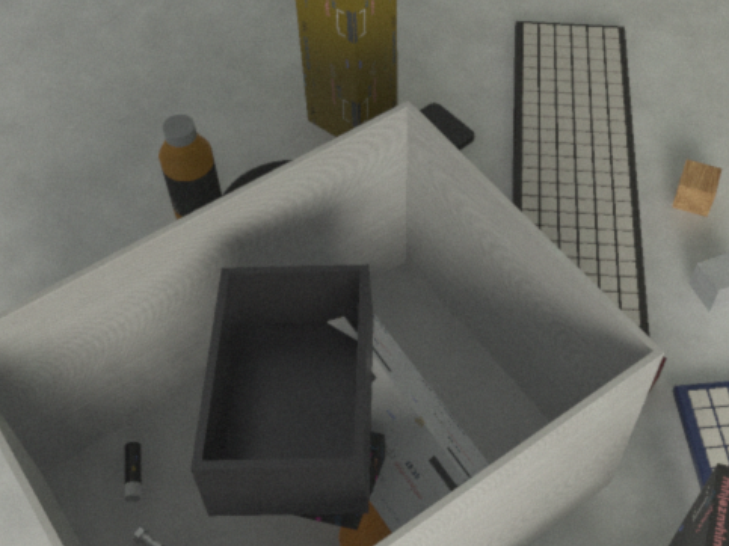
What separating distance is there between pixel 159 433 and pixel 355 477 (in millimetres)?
311

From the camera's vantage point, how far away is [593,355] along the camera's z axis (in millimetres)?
774

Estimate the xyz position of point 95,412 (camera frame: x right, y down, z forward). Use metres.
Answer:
(-0.229, 0.119, 0.878)

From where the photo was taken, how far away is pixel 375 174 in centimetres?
87.8

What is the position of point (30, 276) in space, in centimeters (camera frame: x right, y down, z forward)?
(-33.0, 0.4, 102.0)

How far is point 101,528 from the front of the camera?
864 mm

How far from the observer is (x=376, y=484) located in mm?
766

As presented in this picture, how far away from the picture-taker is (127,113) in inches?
45.14

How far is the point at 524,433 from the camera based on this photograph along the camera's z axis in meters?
0.902

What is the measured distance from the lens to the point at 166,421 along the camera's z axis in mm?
920

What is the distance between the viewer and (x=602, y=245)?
1.002m

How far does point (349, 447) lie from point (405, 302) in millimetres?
281

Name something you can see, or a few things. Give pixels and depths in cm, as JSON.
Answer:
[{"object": "keyboard", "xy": [580, 153], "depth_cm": 107.3}, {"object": "cube", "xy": [696, 187], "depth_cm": 101.6}, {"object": "bottle", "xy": [187, 166], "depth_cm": 97.7}]
